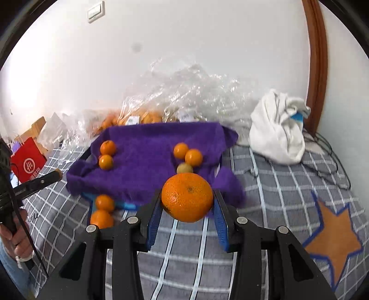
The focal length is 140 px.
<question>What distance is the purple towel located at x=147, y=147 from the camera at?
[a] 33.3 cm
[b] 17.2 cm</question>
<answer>a</answer>
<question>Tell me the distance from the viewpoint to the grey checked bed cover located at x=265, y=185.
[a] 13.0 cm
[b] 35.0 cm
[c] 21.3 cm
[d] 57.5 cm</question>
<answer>c</answer>
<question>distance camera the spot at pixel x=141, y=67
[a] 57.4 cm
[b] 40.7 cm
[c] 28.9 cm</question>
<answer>b</answer>
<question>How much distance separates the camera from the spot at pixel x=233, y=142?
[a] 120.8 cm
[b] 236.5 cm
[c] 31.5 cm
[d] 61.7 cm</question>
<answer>c</answer>
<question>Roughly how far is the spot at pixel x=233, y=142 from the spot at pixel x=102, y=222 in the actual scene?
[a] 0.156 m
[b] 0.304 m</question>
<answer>b</answer>
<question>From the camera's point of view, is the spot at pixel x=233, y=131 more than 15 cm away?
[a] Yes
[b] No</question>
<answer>a</answer>
